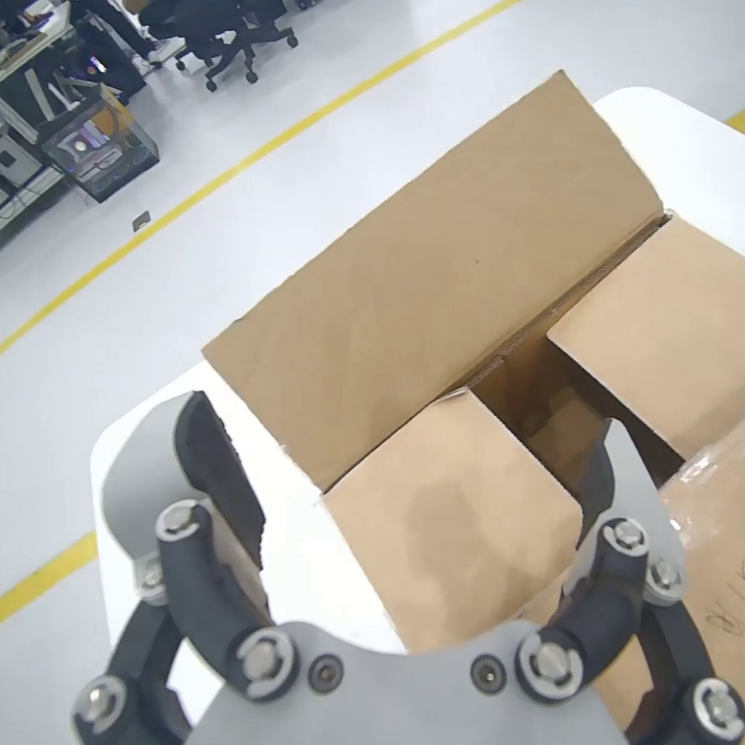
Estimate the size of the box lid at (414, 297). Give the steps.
Physical span ≈ 30.1 cm
Opposite edges: (261, 421), (614, 136)
Span in the image = sqrt((614 - 261)^2 + (421 - 136)^2) = 454 px
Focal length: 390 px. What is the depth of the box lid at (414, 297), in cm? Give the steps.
Depth = focal length * physical span / span in the image = 390 * 30.1 / 454 = 25.9 cm
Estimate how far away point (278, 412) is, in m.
0.244
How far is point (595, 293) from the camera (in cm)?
25.9
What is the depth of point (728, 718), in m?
0.059
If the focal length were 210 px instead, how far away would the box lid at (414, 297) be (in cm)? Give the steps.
Depth = focal length * physical span / span in the image = 210 * 30.1 / 454 = 13.9 cm
